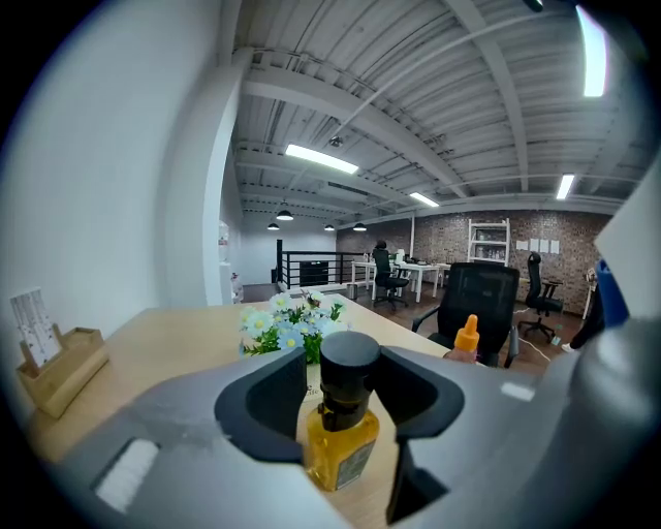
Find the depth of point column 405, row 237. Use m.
4.87 m
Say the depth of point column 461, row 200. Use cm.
345 cm
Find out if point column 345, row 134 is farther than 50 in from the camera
Yes
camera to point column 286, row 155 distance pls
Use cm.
272 cm
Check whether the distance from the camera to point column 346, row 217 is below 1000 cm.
Yes
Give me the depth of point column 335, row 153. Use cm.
268 cm
